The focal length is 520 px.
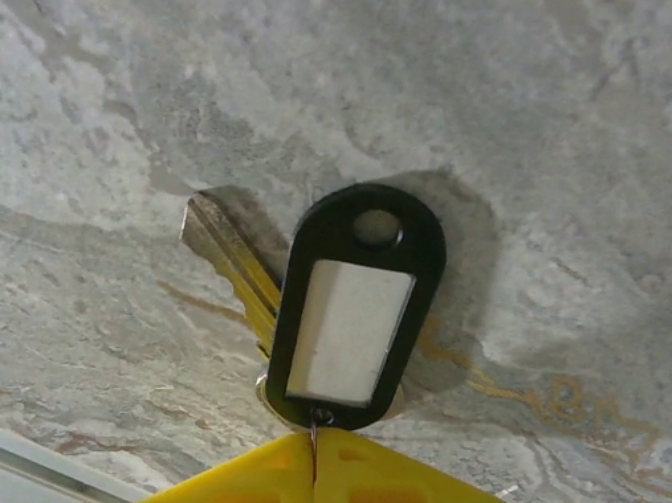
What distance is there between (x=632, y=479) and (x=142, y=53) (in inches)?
4.46

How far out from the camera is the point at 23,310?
8.7 cm

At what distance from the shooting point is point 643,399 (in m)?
0.088

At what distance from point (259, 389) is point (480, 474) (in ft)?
0.160

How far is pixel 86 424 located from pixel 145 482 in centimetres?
2.3

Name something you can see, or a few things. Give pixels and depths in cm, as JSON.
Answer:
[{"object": "brass blade", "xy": [229, 262], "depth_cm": 7.8}, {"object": "keys", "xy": [359, 309], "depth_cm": 8.1}]

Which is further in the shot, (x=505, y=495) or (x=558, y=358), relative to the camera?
(x=505, y=495)

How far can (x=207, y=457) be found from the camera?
10.9cm

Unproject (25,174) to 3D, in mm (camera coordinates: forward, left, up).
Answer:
(71, 44, 11)

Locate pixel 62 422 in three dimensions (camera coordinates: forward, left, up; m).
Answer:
(0.106, 0.058, -0.037)

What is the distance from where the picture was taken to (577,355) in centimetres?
8.4

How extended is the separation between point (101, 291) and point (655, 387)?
0.093 metres

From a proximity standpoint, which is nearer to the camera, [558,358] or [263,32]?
[263,32]

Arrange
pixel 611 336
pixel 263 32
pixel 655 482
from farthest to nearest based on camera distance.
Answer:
1. pixel 655 482
2. pixel 611 336
3. pixel 263 32

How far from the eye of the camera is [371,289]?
0.078 metres

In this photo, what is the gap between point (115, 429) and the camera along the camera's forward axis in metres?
0.106

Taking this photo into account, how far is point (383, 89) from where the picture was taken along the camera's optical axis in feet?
0.201

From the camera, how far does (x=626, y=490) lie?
0.342 ft
